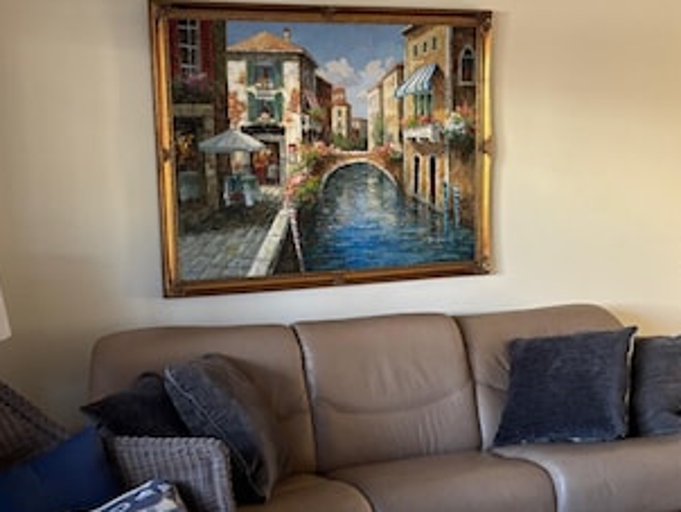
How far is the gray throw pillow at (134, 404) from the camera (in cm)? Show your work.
Edges: (80, 410), (177, 410)
Physical size ≈ 28.0 cm
Size in the image = 177 - 80 = 97 px
Focal length ≈ 1060 px
Distance from the camera = focal length * physical size / size in the image = 1060 * 28.0 / 97 = 306.0 cm
